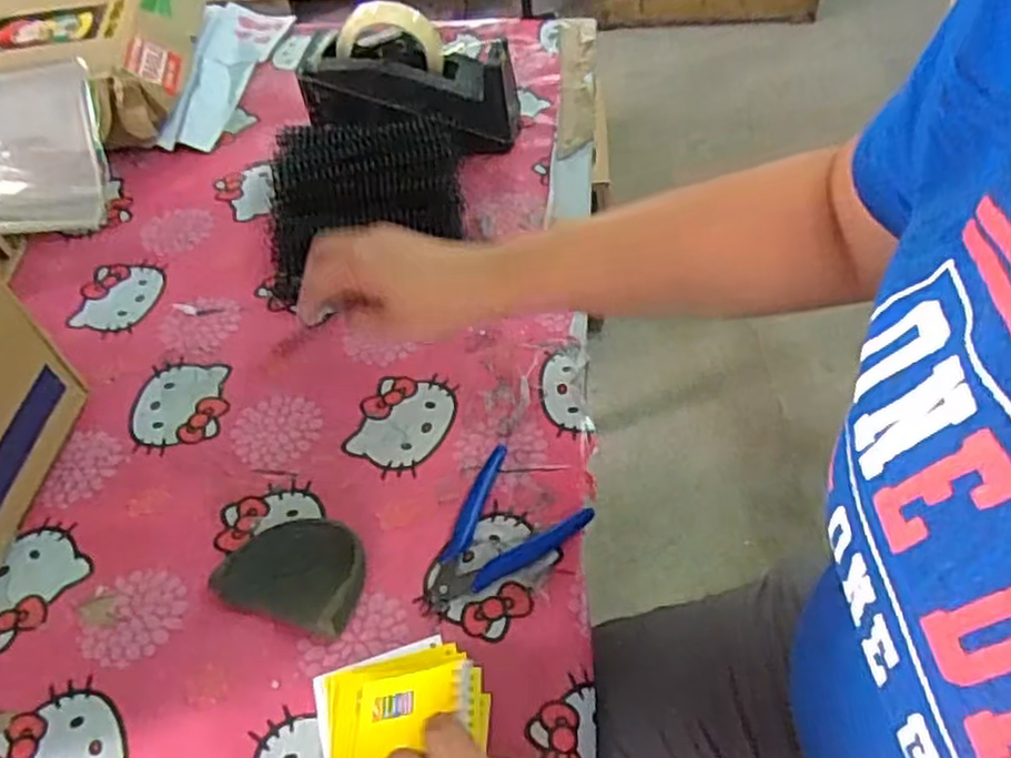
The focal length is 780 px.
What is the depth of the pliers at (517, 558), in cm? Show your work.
Edge pixels: (428, 599), (592, 508)
True span across the view ~ 12.7 cm
Span in the image = sqrt((592 - 428)**2 + (599 - 508)**2) = 188 px
Depth = focal length * true span / span in the image = 780 * 12.7 / 188 = 52.7 cm
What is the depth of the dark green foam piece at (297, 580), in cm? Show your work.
Edge pixels: (209, 580), (365, 580)
True span across the view ~ 10.2 cm
Span in the image = 365 - 209 = 156 px
Depth = focal length * true span / span in the image = 780 * 10.2 / 156 = 51.0 cm
